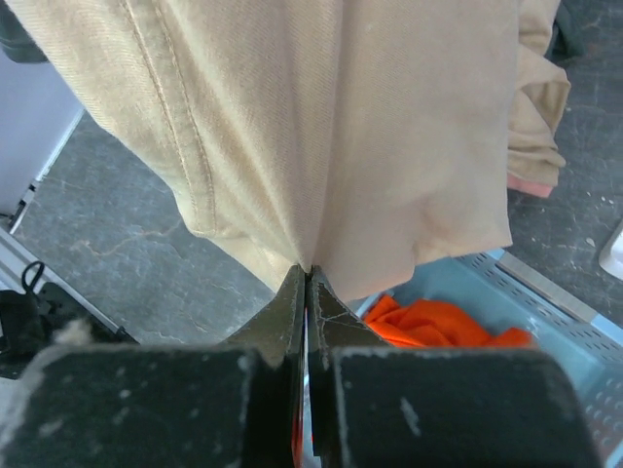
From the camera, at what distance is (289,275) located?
131 millimetres

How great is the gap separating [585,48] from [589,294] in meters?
0.27

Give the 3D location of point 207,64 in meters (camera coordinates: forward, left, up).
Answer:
(0.100, 0.027, 0.045)

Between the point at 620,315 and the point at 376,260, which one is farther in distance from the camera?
the point at 620,315

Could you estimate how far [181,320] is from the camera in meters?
0.49

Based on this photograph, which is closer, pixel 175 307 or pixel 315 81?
pixel 315 81

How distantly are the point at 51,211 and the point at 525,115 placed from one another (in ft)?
2.15

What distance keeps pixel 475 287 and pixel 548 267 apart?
0.241 feet

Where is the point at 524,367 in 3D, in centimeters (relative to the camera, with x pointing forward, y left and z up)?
(3.3, -1.9, -1.2)

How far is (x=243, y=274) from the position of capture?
0.47 meters

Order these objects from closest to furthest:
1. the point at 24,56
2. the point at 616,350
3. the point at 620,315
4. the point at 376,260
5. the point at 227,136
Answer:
1. the point at 227,136
2. the point at 376,260
3. the point at 24,56
4. the point at 616,350
5. the point at 620,315

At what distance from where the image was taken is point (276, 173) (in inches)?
4.70

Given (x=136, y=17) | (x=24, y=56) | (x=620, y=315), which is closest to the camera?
(x=136, y=17)

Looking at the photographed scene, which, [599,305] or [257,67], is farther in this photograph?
[599,305]

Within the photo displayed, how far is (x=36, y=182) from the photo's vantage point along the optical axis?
63.6cm

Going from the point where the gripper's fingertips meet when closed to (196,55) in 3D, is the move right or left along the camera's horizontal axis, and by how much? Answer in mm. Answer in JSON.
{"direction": "left", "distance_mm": 29}

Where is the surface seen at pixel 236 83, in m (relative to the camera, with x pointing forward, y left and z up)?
(0.102, 0.020, 0.041)

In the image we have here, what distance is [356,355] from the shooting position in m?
0.03

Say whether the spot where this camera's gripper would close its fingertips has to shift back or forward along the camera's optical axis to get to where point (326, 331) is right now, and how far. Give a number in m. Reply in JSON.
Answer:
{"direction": "back", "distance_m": 0.064}

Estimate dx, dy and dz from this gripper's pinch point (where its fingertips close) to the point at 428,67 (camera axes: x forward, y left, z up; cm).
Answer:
(0.0, -4.8, 8.3)

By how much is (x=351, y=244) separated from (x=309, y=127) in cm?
6.0

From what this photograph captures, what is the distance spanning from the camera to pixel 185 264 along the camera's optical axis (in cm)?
50.1

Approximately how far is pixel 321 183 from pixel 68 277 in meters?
0.56

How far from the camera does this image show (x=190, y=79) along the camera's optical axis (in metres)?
0.10

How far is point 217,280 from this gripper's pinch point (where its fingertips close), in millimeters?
356

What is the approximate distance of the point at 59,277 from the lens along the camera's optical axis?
55.7 cm

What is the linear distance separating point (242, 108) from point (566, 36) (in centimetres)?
46.5
